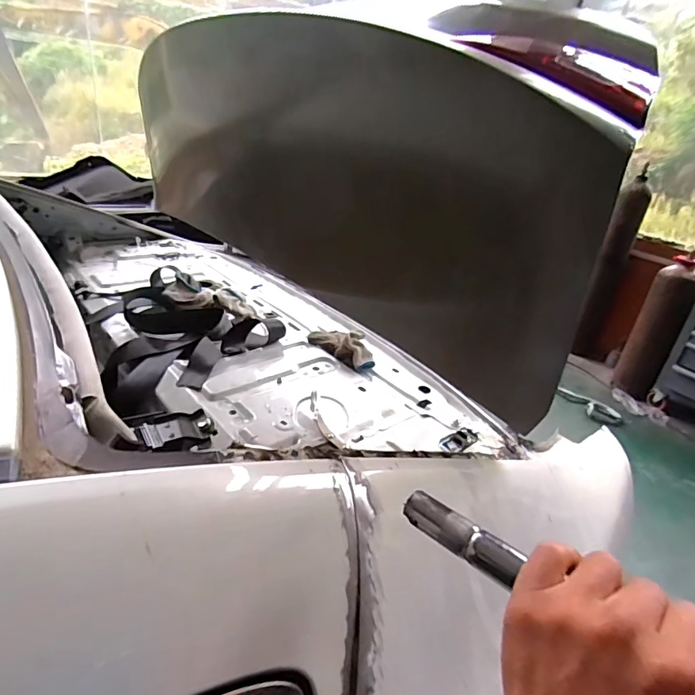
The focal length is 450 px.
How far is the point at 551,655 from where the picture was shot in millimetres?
212

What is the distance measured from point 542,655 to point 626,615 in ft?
0.143

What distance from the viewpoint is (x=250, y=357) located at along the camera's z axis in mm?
834

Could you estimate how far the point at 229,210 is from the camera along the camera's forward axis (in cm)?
101.1

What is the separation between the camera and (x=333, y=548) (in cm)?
33.3

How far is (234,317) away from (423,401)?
451 mm

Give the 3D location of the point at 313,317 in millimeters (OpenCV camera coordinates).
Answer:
(-76, -69, 1023)

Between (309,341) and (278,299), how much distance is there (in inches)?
9.35

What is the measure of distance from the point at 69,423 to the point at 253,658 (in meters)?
0.190

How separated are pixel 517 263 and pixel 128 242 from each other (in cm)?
118.3

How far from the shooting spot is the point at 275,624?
299mm

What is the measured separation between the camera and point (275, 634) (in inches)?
11.69

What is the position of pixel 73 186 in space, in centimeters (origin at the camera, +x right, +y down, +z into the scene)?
(-146.6, -86.1, 241.1)

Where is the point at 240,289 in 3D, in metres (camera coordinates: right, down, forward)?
(-0.274, -0.148, 1.151)

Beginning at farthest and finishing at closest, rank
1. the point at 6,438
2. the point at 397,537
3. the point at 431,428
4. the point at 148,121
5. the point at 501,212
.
the point at 148,121
the point at 431,428
the point at 501,212
the point at 397,537
the point at 6,438

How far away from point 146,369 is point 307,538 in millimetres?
563

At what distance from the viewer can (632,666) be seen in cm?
19.0

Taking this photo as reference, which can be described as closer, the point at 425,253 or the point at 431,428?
the point at 425,253

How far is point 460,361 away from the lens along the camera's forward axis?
24.30 inches

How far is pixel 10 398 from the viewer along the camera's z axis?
0.277 meters

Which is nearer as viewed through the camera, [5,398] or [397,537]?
[5,398]

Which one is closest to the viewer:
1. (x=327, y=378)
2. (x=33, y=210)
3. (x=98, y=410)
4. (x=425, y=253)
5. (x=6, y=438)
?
(x=6, y=438)

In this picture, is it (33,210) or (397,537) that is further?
(33,210)
